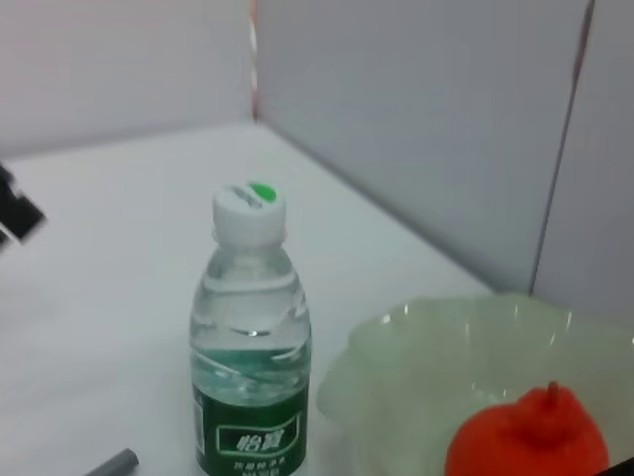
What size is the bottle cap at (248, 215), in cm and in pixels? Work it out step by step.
Actual size ≈ 3.0 cm
Edges: (214, 215), (284, 215)
Apparent size = 284 - 214 = 70 px
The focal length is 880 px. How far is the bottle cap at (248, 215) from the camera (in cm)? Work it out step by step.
Distance from the camera = focal length · actual size / apparent size = 880 · 3.0 / 70 = 37.7 cm
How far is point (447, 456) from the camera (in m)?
0.49
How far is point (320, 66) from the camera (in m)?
0.80
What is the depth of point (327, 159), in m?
0.84
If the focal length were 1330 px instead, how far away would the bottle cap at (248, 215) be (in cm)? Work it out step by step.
Distance from the camera = focal length · actual size / apparent size = 1330 · 3.0 / 70 = 57.0 cm
